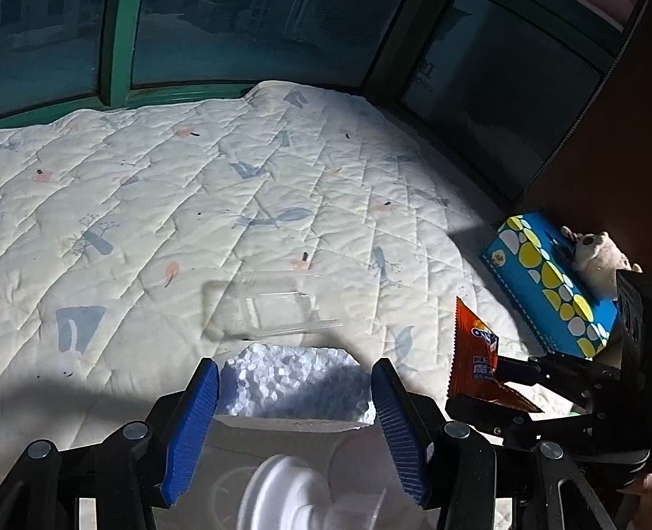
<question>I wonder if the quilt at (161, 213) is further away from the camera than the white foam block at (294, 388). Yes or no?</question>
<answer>yes</answer>
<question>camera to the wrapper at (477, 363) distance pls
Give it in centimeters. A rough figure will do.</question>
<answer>20 cm</answer>
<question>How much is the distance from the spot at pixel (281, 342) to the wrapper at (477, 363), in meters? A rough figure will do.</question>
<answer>0.16 m</answer>
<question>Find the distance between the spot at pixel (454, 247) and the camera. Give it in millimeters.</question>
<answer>469 mm</answer>
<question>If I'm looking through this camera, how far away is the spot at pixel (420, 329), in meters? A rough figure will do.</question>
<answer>0.35 m</answer>
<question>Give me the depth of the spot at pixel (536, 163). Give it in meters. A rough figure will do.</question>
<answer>0.61 m</answer>
